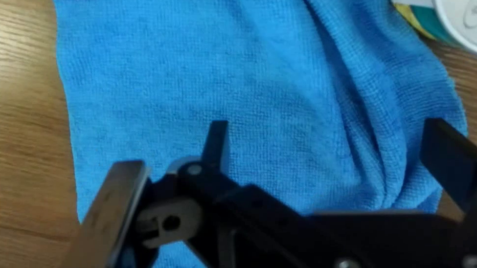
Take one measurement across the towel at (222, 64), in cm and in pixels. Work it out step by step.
True span ≈ 22.1 cm
Edges: (59, 68), (438, 60)
Span in pixels = √((438 - 59)² + (68 - 60)²) = 379 px
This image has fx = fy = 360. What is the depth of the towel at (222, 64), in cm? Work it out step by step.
Distance from the camera = focal length × true span / span in pixels = 360 × 22.1 / 379 = 21.0 cm
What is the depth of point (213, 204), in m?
0.094
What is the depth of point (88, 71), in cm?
22.0
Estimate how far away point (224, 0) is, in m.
0.208
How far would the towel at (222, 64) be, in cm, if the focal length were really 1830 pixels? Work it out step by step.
Distance from the camera = focal length × true span / span in pixels = 1830 × 22.1 / 379 = 106.7 cm
